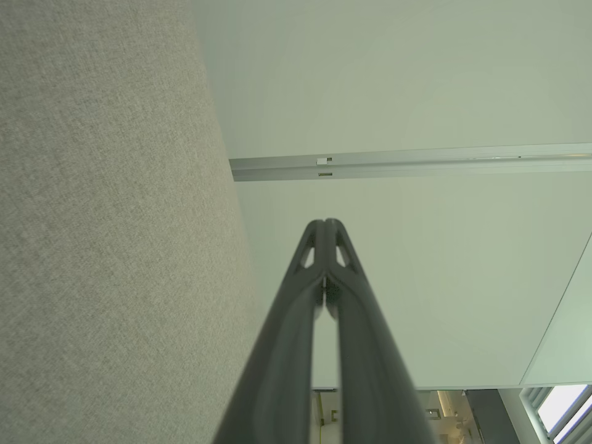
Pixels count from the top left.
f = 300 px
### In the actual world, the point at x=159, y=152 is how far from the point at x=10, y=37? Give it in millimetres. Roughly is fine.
roughly 121 millimetres

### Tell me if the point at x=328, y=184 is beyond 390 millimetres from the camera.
yes

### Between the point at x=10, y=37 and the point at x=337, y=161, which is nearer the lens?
the point at x=10, y=37

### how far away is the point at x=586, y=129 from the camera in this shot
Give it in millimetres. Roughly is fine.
roughly 654 millimetres

